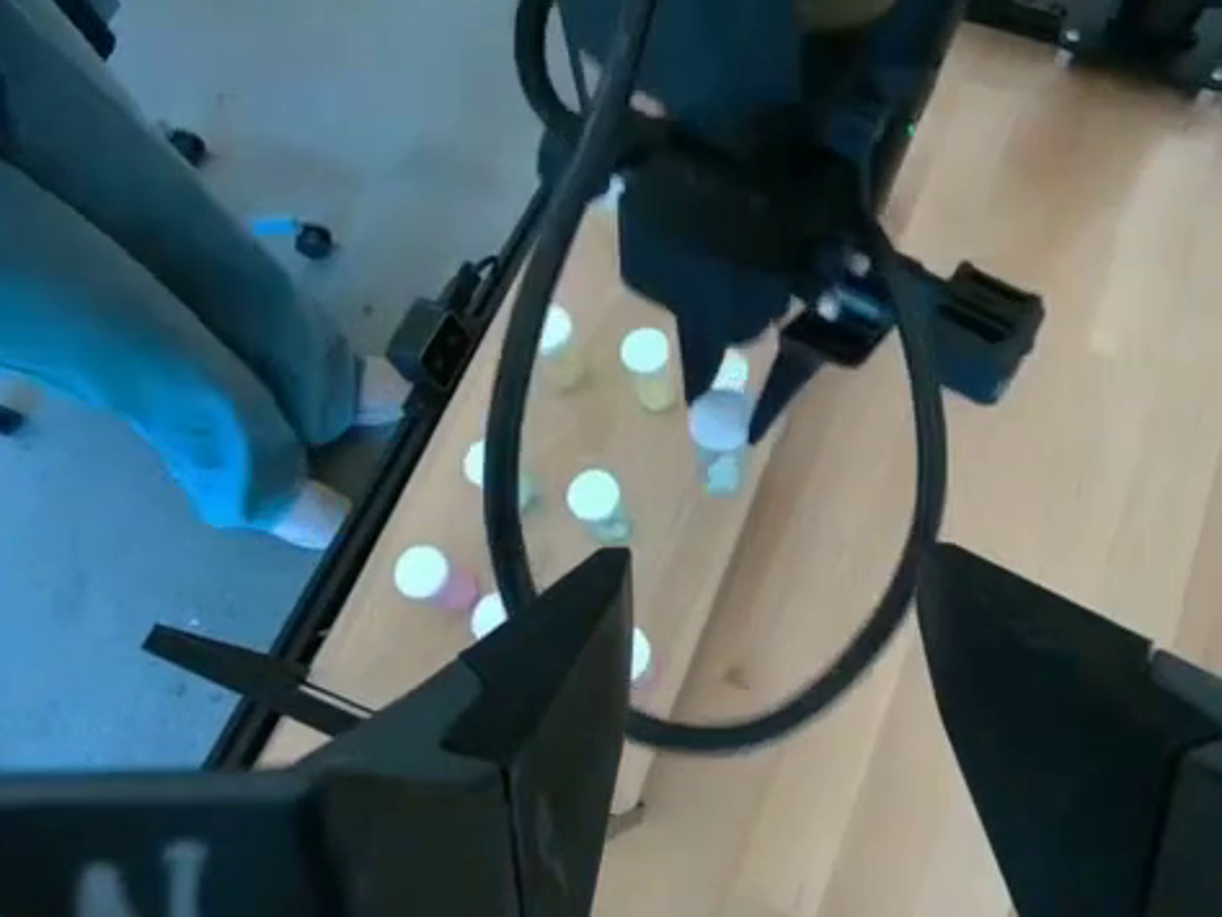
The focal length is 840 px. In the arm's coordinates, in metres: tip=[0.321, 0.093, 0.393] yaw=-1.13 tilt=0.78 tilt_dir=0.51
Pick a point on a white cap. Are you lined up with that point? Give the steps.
White cap: at (647, 339)
Spot straight below the gripper: (771, 767)
Gap right in the picture ≈ -0.062 m
Gap up in the picture ≈ 0.214 m
Picture right, in the arm's axes = (cos(yaw), sin(yaw)) = (cos(-1.13), sin(-1.13)) = (0.427, -0.904)
Picture up, in the arm's axes = (-sin(yaw), cos(yaw)) = (0.904, 0.427)
Move = gap right × picture right + gap up × picture up = -0.062 × (0.427, -0.904) + 0.214 × (0.904, 0.427) = (0.167, 0.147) m
Target = tip + move = (0.321, 0.093) + (0.167, 0.147) = (0.488, 0.240) m
Distance to move = √(0.167² + 0.147²) = 0.222 m
Lined up (within 0.02 m)? 0.222 ≥ 0.02, so no
